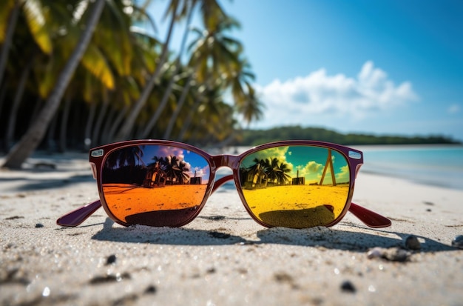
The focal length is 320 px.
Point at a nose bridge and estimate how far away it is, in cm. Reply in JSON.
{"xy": [226, 161], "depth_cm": 17.6}
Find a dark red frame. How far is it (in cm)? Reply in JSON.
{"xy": [213, 184], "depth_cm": 17.6}
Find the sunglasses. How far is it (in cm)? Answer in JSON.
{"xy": [255, 178], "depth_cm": 17.5}
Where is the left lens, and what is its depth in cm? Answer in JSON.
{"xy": [295, 185], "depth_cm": 17.3}
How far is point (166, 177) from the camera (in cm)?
17.2
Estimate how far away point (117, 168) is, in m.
0.170
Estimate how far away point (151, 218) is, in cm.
17.0
